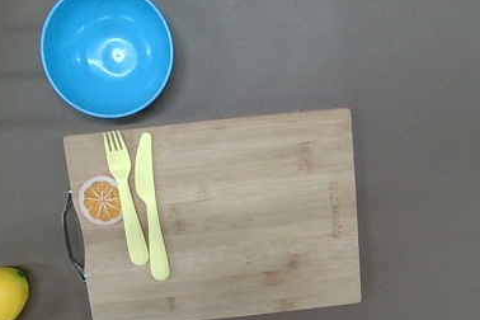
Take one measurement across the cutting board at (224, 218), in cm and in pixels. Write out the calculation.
Real span ~ 32.1 cm
Edge pixels: (81, 233), (355, 205)
Span in pixels = sqrt((355 - 81)**2 + (233 - 205)**2) = 275 px
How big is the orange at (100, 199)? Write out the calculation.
Real span ~ 5.6 cm
Edge pixels: (100, 175), (100, 224)
Span in pixels = 224 - 175 = 49 px
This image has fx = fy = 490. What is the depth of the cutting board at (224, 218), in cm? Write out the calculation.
Depth = focal length * real span / span in pixels = 490 * 32.1 / 275 = 57.2 cm
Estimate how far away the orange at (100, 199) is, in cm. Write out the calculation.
Depth = focal length * real span / span in pixels = 490 * 5.6 / 49 = 56.0 cm
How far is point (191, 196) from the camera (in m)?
0.568
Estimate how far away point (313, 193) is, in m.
0.575
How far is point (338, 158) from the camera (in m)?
0.570
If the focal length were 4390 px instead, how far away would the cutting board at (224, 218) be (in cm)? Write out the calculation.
Depth = focal length * real span / span in pixels = 4390 * 32.1 / 275 = 512.4 cm
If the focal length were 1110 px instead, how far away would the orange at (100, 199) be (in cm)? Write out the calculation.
Depth = focal length * real span / span in pixels = 1110 * 5.6 / 49 = 126.9 cm
